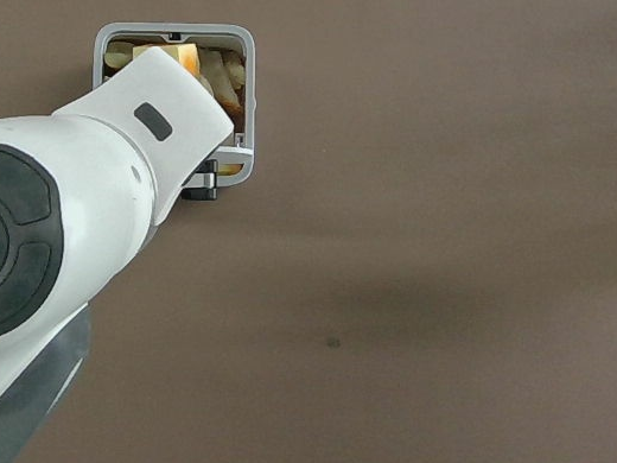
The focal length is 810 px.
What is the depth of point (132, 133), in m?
0.425
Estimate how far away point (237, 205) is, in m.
0.865
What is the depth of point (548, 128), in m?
0.884
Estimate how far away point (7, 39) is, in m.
0.893
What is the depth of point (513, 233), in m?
0.864
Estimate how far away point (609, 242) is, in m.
0.861
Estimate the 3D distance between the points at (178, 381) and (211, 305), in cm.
8.5
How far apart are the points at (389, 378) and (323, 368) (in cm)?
7.0
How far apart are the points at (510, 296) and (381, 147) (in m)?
0.203
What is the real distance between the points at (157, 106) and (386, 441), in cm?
57.7
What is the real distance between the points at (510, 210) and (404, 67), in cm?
19.1
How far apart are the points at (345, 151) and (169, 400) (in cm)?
32.2
